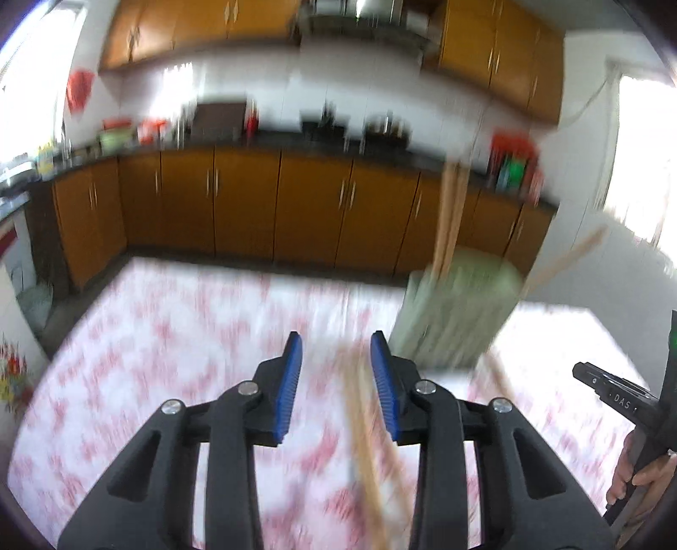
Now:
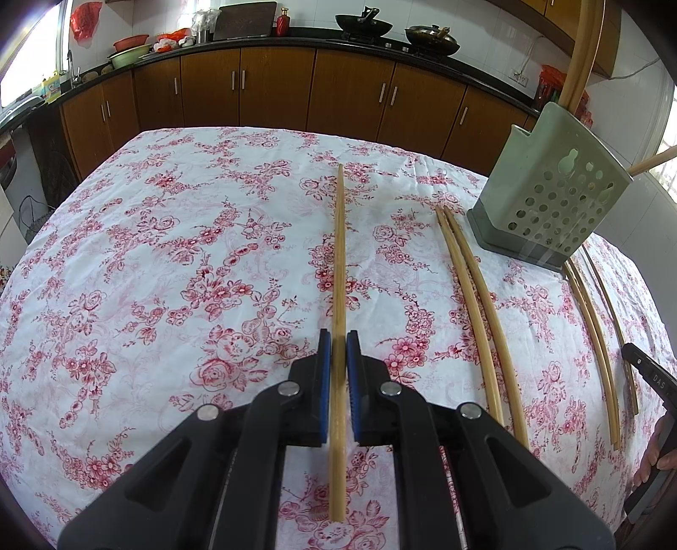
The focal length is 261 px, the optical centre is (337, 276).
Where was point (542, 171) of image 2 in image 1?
[424, 323]
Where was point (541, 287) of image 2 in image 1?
hidden
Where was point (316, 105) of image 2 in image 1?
[282, 209]
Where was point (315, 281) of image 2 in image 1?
hidden
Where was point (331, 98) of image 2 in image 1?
[295, 202]
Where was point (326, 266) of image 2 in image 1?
hidden
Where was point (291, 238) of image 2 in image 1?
hidden
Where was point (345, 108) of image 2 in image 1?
[309, 211]
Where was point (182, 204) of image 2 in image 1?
[180, 353]
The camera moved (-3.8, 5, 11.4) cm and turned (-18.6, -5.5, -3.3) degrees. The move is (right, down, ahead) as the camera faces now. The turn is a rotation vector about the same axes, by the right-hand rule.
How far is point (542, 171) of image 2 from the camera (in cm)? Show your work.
Same point in image 1: (424, 323)
Lens distortion: too large to triangulate
Estimated depth ≈ 13.8 cm
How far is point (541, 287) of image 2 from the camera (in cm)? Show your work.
Same point in image 1: hidden, so can't triangulate
Estimated depth ≈ 18.9 cm
